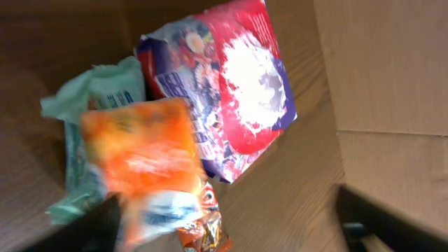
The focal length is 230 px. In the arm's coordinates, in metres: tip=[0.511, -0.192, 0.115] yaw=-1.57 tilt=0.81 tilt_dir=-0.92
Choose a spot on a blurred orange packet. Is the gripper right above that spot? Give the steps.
Blurred orange packet: pixel (143, 164)
Spot straight below the gripper: (169, 186)
Gap right in the picture ≈ -0.015 m
Gap up in the picture ≈ 0.014 m
Picture right, in the arm's axes = (cos(yaw), sin(yaw)) = (cos(-1.57), sin(-1.57)) = (0.001, -1.000)
Picture up, in the arm's axes = (-sin(yaw), cos(yaw)) = (1.000, 0.001)
Move = gap right × picture right + gap up × picture up = -0.015 × (0.001, -1.000) + 0.014 × (1.000, 0.001) = (0.014, 0.015) m
New position = tip + move = (0.511, -0.192) + (0.014, 0.015) = (0.525, -0.177) m
Distance to move = √(0.014² + 0.015²) = 0.021 m
Lined up (within 0.02 m)? 0.021 ≥ 0.02, so no
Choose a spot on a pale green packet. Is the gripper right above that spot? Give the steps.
Pale green packet: pixel (98, 98)
Spot straight below the gripper: (169, 186)
Gap right in the picture ≈ -0.032 m
Gap up in the picture ≈ 0.051 m
Picture right, in the arm's axes = (cos(yaw), sin(yaw)) = (cos(-1.57), sin(-1.57)) = (0.001, -1.000)
Picture up, in the arm's axes = (-sin(yaw), cos(yaw)) = (1.000, 0.001)
Move = gap right × picture right + gap up × picture up = -0.032 × (0.001, -1.000) + 0.051 × (1.000, 0.001) = (0.051, 0.032) m
New position = tip + move = (0.511, -0.192) + (0.051, 0.032) = (0.562, -0.160) m
Distance to move = √(0.051² + 0.032²) = 0.060 m
Lined up (within 0.02 m)? 0.060 ≥ 0.02, so no
